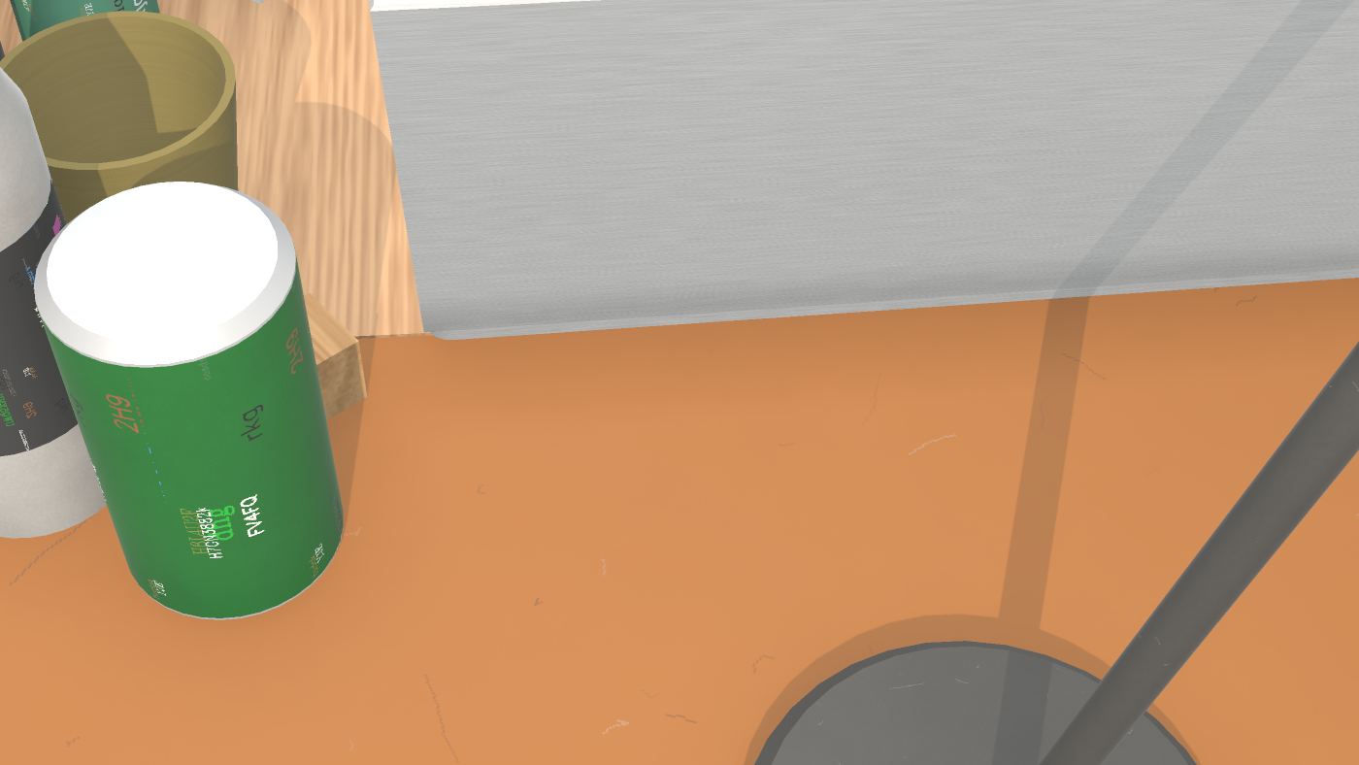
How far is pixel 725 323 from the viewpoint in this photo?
60.7cm

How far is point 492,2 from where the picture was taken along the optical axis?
0.389 meters

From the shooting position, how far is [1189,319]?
617 mm

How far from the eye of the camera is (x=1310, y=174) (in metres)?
0.534

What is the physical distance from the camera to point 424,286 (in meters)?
0.548

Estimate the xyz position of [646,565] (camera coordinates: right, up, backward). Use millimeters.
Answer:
(-10, -57, -539)

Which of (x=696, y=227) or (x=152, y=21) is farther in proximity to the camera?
(x=152, y=21)

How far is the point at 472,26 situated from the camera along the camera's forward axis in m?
0.397

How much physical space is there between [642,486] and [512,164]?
133 millimetres

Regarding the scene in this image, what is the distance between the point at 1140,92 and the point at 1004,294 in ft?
0.501

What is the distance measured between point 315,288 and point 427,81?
205mm

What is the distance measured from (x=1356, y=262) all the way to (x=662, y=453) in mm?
258

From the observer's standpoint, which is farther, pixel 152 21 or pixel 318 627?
pixel 152 21

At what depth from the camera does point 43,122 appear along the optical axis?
57.2cm

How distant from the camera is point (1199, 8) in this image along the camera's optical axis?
42.4cm

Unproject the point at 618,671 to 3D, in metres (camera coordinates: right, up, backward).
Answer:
(-0.018, -0.085, -0.514)
